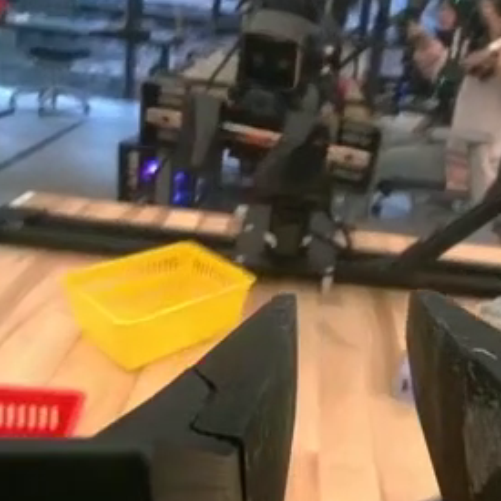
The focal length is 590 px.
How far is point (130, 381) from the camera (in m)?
0.505
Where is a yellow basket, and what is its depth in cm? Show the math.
Pixel: (124, 301)
Edge pixels: (83, 327), (247, 272)
Size in the image = √((247 - 83)² + (327 - 272)²) = 173 px
Real size ≈ 16.3 cm
Distance = focal length × real size / size in the image = 590 × 16.3 / 173 = 55.6 cm
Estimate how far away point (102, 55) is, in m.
4.251
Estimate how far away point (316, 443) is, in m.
0.458
